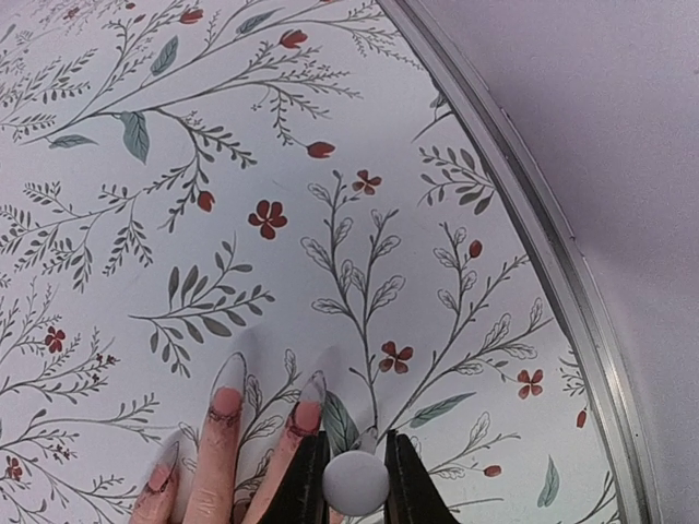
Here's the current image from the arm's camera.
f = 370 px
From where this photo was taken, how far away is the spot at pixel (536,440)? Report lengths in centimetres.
13.9 centimetres.
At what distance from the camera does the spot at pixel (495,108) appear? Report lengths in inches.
Approximately 8.6 inches.
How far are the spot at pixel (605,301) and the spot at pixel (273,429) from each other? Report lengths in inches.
I'd say 8.0 inches.
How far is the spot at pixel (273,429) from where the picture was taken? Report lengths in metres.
I'd say 0.139 metres.
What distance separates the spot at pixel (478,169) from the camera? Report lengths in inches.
6.5 inches.
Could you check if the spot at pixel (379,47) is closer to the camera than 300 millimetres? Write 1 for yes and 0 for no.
1
